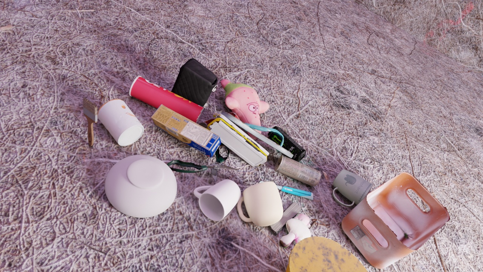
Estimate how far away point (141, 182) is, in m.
0.82
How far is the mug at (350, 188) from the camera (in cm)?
109.7
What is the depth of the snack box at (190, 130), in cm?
99.7
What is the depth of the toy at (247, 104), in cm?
116.7
